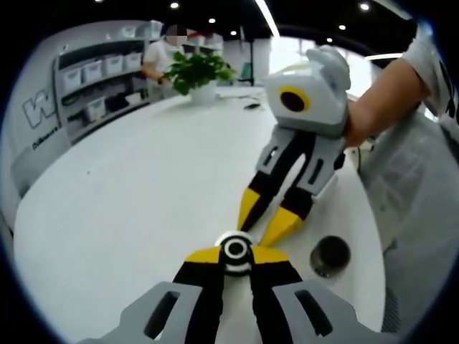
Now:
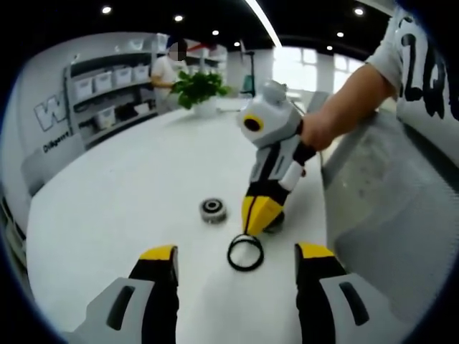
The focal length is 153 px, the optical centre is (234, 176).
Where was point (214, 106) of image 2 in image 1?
[214, 92]
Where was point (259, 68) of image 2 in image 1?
[257, 57]
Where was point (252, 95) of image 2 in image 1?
[251, 84]
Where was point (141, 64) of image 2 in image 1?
[133, 51]
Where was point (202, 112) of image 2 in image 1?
[200, 99]
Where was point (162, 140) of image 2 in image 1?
[153, 131]
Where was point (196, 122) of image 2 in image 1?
[193, 109]
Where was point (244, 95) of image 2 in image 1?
[241, 84]
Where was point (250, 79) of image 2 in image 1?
[249, 67]
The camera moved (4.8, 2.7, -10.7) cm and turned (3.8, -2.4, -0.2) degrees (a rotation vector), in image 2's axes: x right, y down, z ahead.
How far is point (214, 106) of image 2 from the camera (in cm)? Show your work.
Same point in image 1: (214, 92)
Lens distortion: too large to triangulate
Depth by eye ≈ 85.3 cm
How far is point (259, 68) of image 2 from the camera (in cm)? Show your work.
Same point in image 1: (257, 57)
Lens distortion: too large to triangulate
Depth by eye ≈ 420.6 cm
